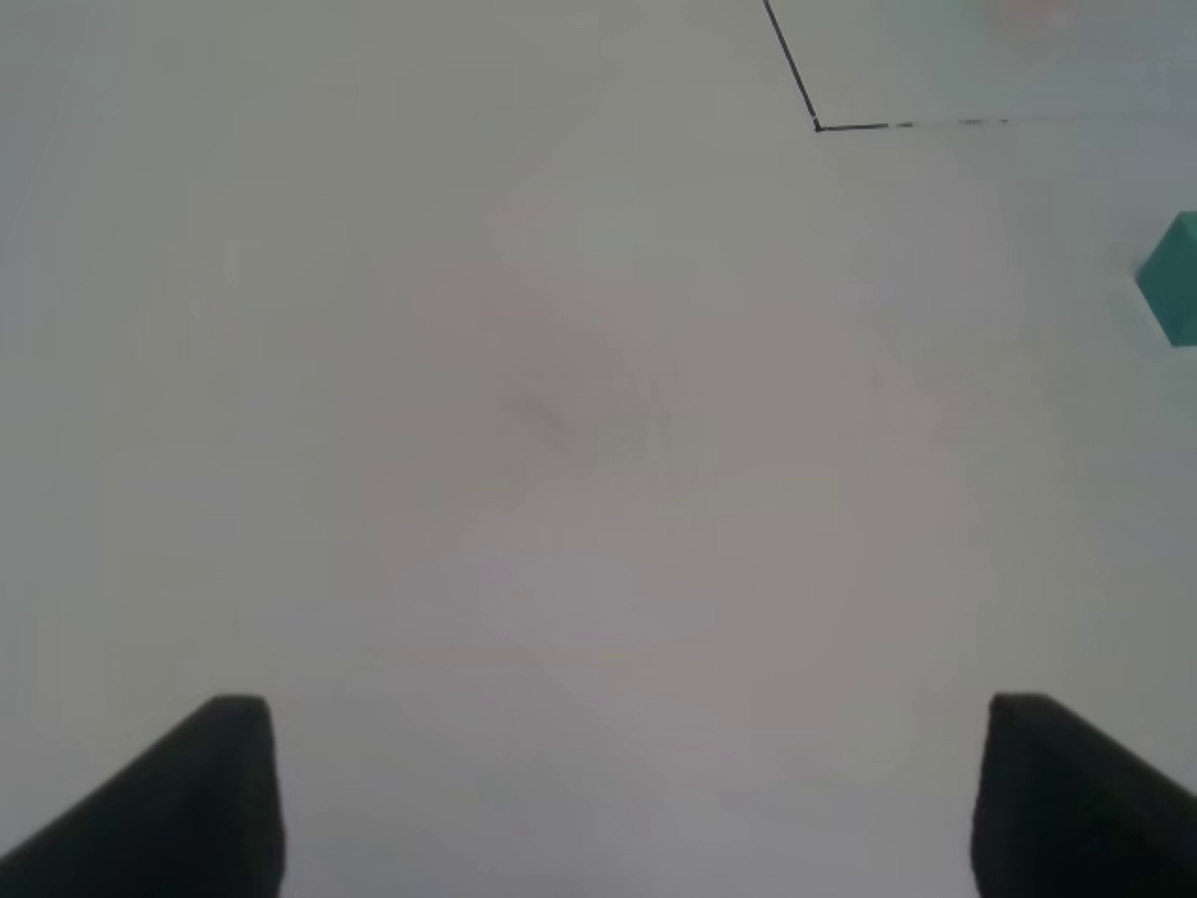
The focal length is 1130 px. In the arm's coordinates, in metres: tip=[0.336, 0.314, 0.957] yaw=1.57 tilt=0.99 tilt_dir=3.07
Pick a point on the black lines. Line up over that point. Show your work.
Black lines: at (818, 126)
Where the gripper would land: below the picture
Gap right in the picture ≈ 0.121 m
Gap up in the picture ≈ 0.373 m
Picture right, in the arm's axes = (cos(yaw), sin(yaw)) = (cos(1.57), sin(1.57)) = (0.001, 1.000)
Picture up, in the arm's axes = (-sin(yaw), cos(yaw)) = (-1.000, 0.001)
Move = gap right · picture right + gap up · picture up = 0.121 · (0.001, 1.000) + 0.373 · (-1.000, 0.001) = (-0.373, 0.121) m
New position = tip + move = (0.336, 0.314) + (-0.373, 0.121) = (-0.037, 0.435) m
Distance to move = √((-0.373)² + 0.121²) = 0.392 m
Lined up before moving (within 0.02 m)? 0.392 ≥ 0.02, so no
